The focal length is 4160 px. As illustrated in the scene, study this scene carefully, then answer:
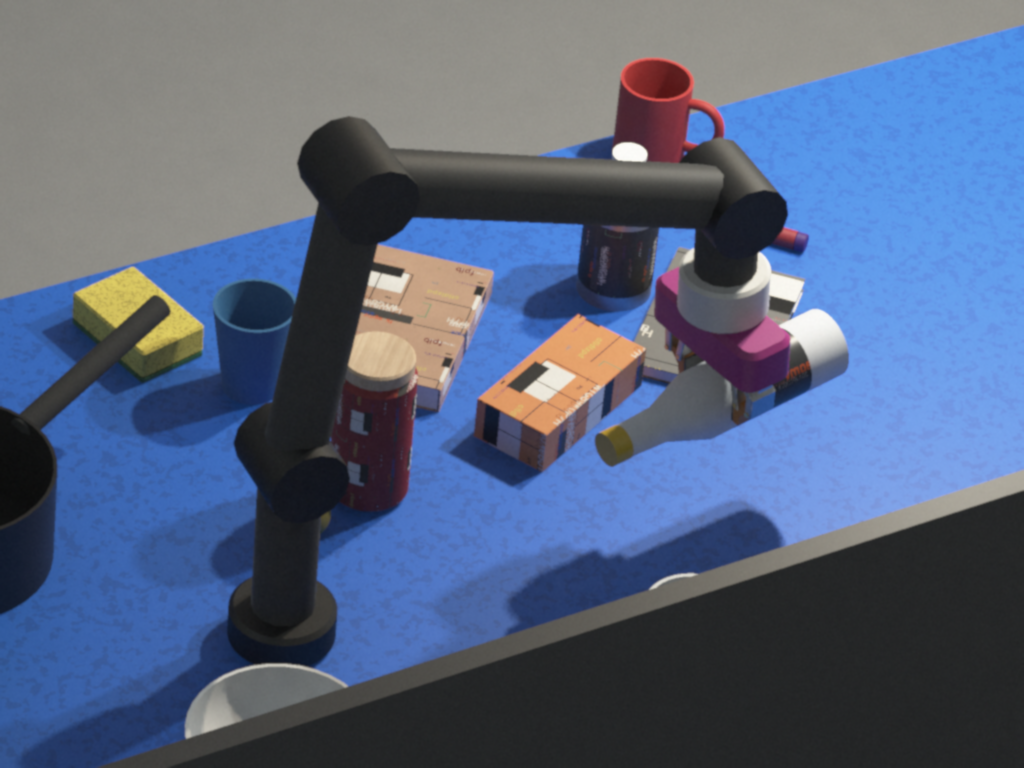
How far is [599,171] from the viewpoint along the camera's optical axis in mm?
3185

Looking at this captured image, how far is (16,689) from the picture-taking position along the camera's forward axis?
3.286m

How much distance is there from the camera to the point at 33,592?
11.051 feet

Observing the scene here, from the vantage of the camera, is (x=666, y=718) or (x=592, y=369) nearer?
(x=666, y=718)

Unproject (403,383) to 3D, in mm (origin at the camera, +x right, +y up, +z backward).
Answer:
(-89, 0, -3396)

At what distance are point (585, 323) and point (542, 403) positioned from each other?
118 millimetres

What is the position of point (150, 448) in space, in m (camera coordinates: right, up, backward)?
(-0.306, -0.055, -3.518)

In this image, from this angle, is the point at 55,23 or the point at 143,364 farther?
the point at 55,23

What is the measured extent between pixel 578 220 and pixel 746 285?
19.2 cm

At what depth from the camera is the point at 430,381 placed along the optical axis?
140.73 inches

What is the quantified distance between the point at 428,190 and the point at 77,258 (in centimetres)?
167.6

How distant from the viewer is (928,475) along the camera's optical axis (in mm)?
3571

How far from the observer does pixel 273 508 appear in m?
3.205

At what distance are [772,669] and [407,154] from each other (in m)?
0.481

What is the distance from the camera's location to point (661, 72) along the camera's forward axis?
387.1cm

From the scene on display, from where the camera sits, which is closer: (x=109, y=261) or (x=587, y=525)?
(x=587, y=525)

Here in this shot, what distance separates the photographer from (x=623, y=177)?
125.80 inches

